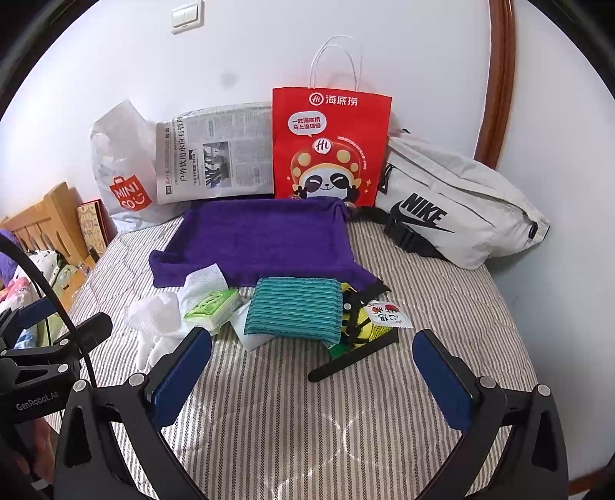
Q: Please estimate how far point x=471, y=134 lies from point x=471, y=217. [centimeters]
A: 34.8 centimeters
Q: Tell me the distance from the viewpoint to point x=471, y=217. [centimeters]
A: 35.6 centimeters
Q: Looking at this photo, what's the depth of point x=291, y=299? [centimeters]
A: 29.6 centimeters
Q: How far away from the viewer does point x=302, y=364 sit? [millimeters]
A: 282 millimeters
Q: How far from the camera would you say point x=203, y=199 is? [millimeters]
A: 495 millimeters
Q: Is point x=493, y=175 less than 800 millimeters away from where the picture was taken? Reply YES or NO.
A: YES
